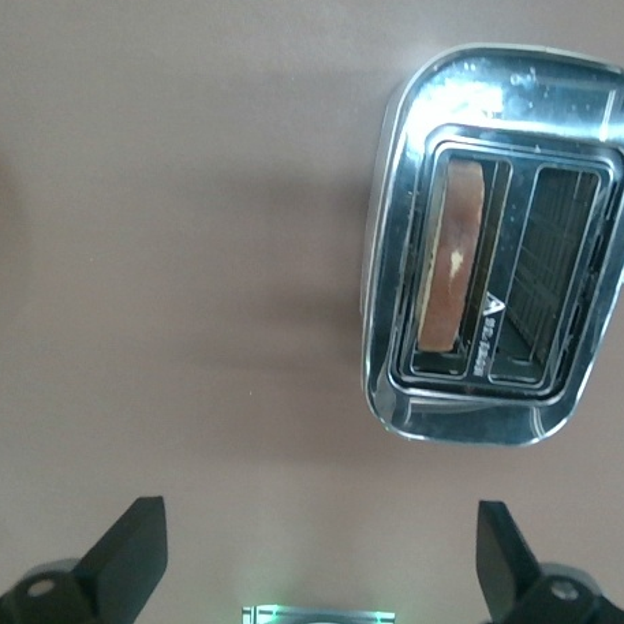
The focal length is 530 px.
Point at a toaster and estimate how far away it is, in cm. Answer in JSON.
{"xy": [522, 73], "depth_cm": 28.3}
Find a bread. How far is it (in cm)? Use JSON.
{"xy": [454, 258], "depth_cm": 26.9}
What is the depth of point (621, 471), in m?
0.600
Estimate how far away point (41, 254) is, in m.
0.498
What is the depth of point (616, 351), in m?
0.543
